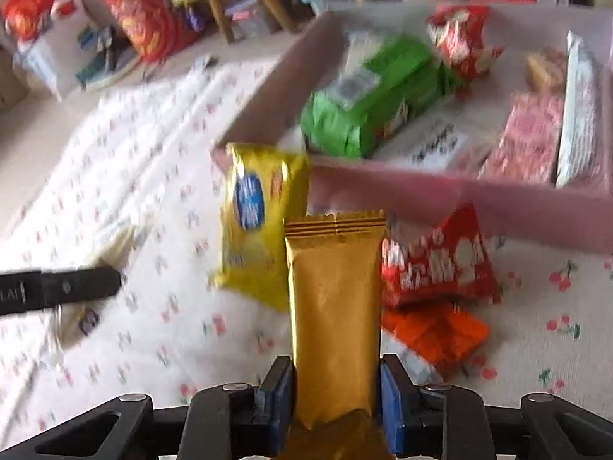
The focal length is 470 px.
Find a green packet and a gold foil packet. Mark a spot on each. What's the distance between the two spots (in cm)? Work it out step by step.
Green packet: at (375, 102), depth ≈ 28.0 cm
Gold foil packet: at (333, 316), depth ≈ 13.6 cm
Difference across the image ≈ 11.4 cm
Depth difference = 28.0 - 13.6 = 14.4 cm
Straight-line distance = sqrt(difference across the image^2 + depth difference^2) = sqrt(11.4^2 + 14.4^2) = 18.4 cm
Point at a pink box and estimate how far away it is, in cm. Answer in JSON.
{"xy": [464, 196], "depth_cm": 23.4}
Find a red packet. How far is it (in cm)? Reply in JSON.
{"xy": [439, 260], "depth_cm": 22.1}
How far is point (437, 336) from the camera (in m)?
0.218
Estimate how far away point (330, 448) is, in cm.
12.0
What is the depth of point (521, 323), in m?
0.218
